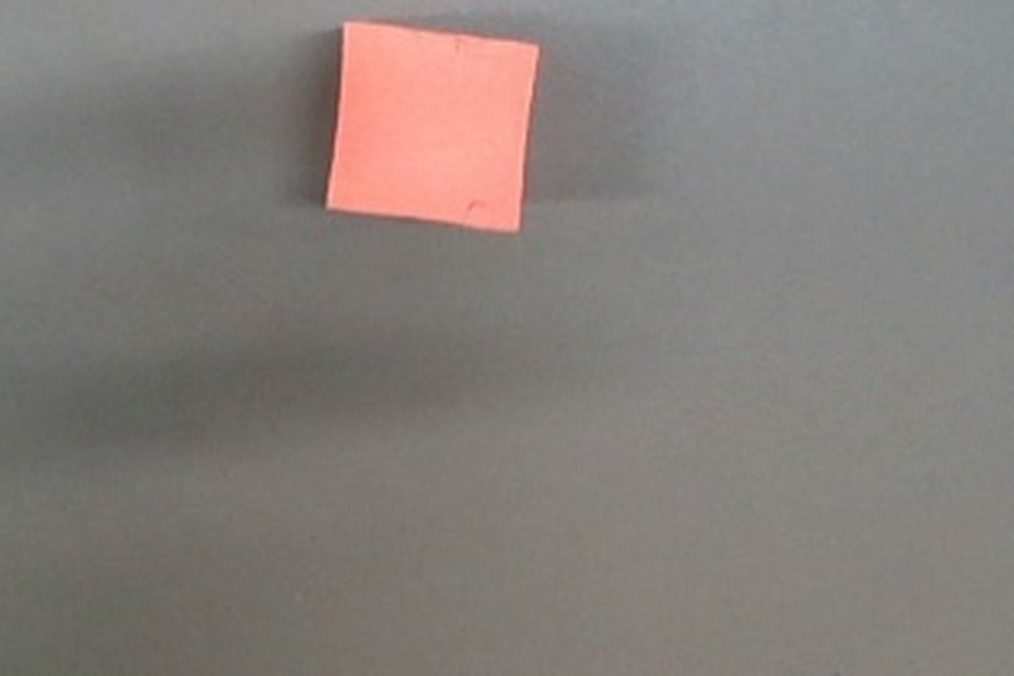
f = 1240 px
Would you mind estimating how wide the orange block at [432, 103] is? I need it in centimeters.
Best guess: 6.1 centimeters.
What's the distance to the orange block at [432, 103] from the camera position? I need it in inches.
15.9 inches, roughly.
